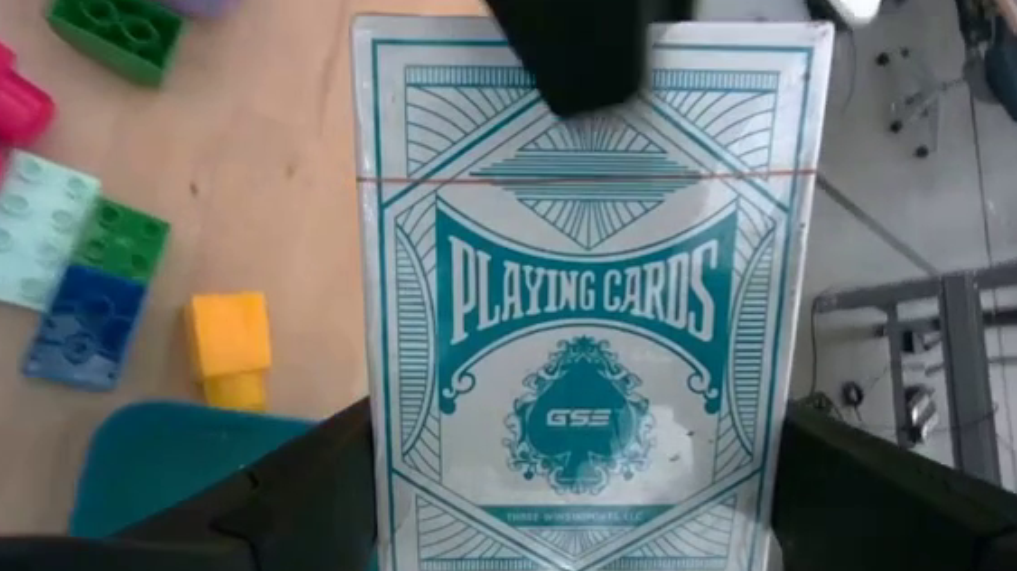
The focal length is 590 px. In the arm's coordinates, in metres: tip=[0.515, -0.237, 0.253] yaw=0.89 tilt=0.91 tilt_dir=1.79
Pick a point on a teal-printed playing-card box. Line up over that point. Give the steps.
Teal-printed playing-card box: pixel (586, 241)
Going straight down, the gripper lands at: (566, 414)
Offset right in the image ≈ -0.019 m, after correcting for the viewing angle (in raw pixels, the point is right of the landing spot)
Offset up in the image ≈ 0.022 m
Image right, in the arm's axes = (cos(yaw), sin(yaw)) = (cos(0.89), sin(0.89)) = (0.629, 0.777)
Image up, in the arm's axes = (-sin(yaw), cos(yaw)) = (-0.777, 0.629)
Move = offset right × image right + offset up × image up = -0.019 × (0.629, 0.777) + 0.022 × (-0.777, 0.629) = (-0.029, -0.001) m
New position = tip + move = (0.515, -0.237) + (-0.029, -0.001) = (0.486, -0.238) m
Distance to move = √((-0.029)² + (-0.001)²) = 0.029 m
Already lined up (within 0.02 m)? 0.029 ≥ 0.02, so no
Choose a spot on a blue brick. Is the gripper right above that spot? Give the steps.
Blue brick: pixel (76, 356)
Going straight down, the gripper lands at: (566, 414)
Offset right in the image ≈ -0.073 m
Offset up in the image ≈ 0.040 m
Image right, in the arm's axes = (cos(yaw), sin(yaw)) = (cos(0.89), sin(0.89)) = (0.629, 0.777)
Image up, in the arm's axes = (-sin(yaw), cos(yaw)) = (-0.777, 0.629)
Move = offset right × image right + offset up × image up = -0.073 × (0.629, 0.777) + 0.040 × (-0.777, 0.629) = (-0.077, -0.032) m
New position = tip + move = (0.515, -0.237) + (-0.077, -0.032) = (0.438, -0.269) m
Distance to move = √((-0.077)² + (-0.032)²) = 0.083 m
Lined up (within 0.02 m)? 0.083 ≥ 0.02, so no
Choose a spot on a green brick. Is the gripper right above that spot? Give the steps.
Green brick: pixel (123, 234)
Going straight down, the gripper lands at: (566, 414)
Offset right in the image ≈ -0.065 m
Offset up in the image ≈ 0.096 m
Image right, in the arm's axes = (cos(yaw), sin(yaw)) = (cos(0.89), sin(0.89)) = (0.629, 0.777)
Image up, in the arm's axes = (-sin(yaw), cos(yaw)) = (-0.777, 0.629)
Move = offset right × image right + offset up × image up = -0.065 × (0.629, 0.777) + 0.096 × (-0.777, 0.629) = (-0.115, 0.010) m
New position = tip + move = (0.515, -0.237) + (-0.115, 0.010) = (0.400, -0.227) m
Distance to move = √((-0.115)² + 0.010²) = 0.115 m
Lined up (within 0.02 m)? 0.115 ≥ 0.02, so no
